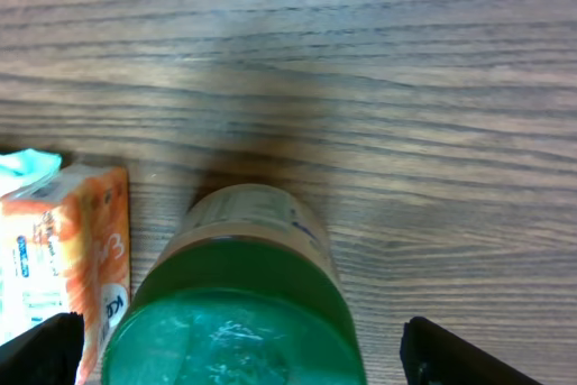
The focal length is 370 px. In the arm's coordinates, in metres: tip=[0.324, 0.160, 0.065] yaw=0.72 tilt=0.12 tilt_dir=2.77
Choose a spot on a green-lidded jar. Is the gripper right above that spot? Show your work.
Green-lidded jar: at (232, 336)
Going straight down, the gripper lands at: (243, 334)
Offset right in the image ≈ -0.002 m
Offset up in the image ≈ 0.011 m
Image right, in the arm's axes = (cos(yaw), sin(yaw)) = (cos(0.72), sin(0.72)) = (0.752, 0.659)
Image up, in the arm's axes = (-sin(yaw), cos(yaw)) = (-0.659, 0.752)
Move = offset right · image right + offset up · image up = -0.002 · (0.752, 0.659) + 0.011 · (-0.659, 0.752) = (-0.009, 0.007) m
New position = tip + move = (0.324, 0.160) + (-0.009, 0.007) = (0.315, 0.167) m
Length of the move = √((-0.009)² + 0.007²) = 0.011 m
Lined up (within 0.02 m)? 0.011 < 0.02, so yes
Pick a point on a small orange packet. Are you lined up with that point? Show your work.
Small orange packet: at (65, 218)
Going straight down, the gripper lands at: (243, 334)
Offset right in the image ≈ -0.059 m
Offset up in the image ≈ 0.021 m
Image right, in the arm's axes = (cos(yaw), sin(yaw)) = (cos(0.72), sin(0.72)) = (0.752, 0.659)
Image up, in the arm's axes = (-sin(yaw), cos(yaw)) = (-0.659, 0.752)
Move = offset right · image right + offset up · image up = -0.059 · (0.752, 0.659) + 0.021 · (-0.659, 0.752) = (-0.058, -0.023) m
New position = tip + move = (0.324, 0.160) + (-0.058, -0.023) = (0.266, 0.137) m
Length of the move = √((-0.058)² + (-0.023)²) = 0.062 m
Lined up (within 0.02 m)? 0.062 ≥ 0.02, so no
